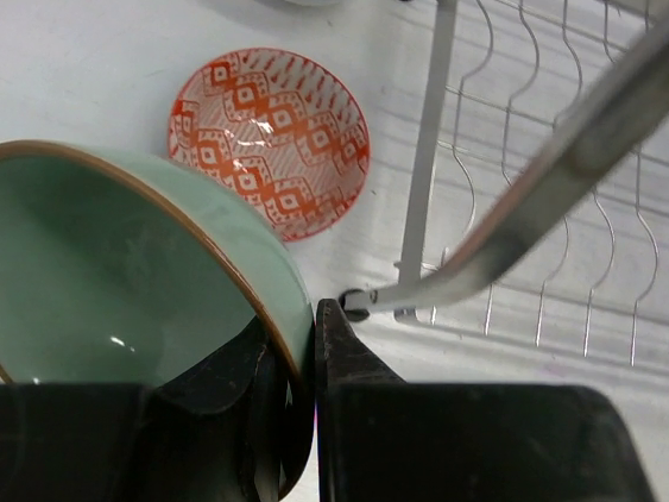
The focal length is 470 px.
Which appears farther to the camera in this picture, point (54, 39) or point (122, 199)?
point (54, 39)

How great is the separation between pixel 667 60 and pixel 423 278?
0.12m

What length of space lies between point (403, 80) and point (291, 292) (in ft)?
0.95

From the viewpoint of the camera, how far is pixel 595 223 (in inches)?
15.40

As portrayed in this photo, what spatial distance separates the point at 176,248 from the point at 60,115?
203 mm

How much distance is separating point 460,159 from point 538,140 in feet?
0.25

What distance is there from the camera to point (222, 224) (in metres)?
0.11

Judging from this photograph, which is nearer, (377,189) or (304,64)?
(304,64)

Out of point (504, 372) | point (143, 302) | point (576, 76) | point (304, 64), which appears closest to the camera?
point (143, 302)

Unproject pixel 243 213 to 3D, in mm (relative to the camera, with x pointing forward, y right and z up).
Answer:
(122, -24, 10)

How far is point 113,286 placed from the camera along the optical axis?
16.4 cm

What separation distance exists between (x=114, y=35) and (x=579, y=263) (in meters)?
0.39

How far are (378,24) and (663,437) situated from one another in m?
0.40

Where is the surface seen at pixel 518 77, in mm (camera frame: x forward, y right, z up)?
(393, 154, 144)

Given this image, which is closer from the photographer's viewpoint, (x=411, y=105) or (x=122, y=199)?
(x=122, y=199)

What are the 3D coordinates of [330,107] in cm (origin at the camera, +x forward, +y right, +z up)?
(29.3, -0.2, 9.0)

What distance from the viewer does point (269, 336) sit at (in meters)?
0.11

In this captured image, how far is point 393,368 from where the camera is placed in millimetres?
324

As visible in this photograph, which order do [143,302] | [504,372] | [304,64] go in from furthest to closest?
[504,372]
[304,64]
[143,302]

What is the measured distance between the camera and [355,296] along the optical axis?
31.0cm

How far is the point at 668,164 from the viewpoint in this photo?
0.42 metres

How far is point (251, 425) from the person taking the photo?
0.06 metres

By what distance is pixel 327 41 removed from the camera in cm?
35.1
